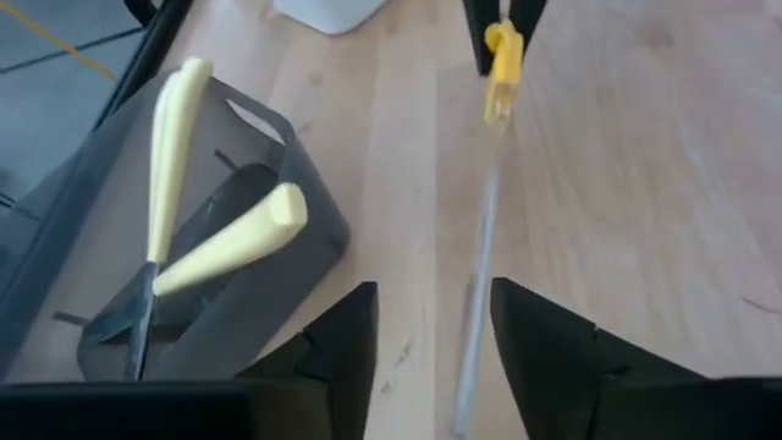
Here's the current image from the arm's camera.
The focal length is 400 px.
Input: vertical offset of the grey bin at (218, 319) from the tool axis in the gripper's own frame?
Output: 4.4 centimetres down
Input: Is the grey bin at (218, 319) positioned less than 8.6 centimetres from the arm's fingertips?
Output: nope
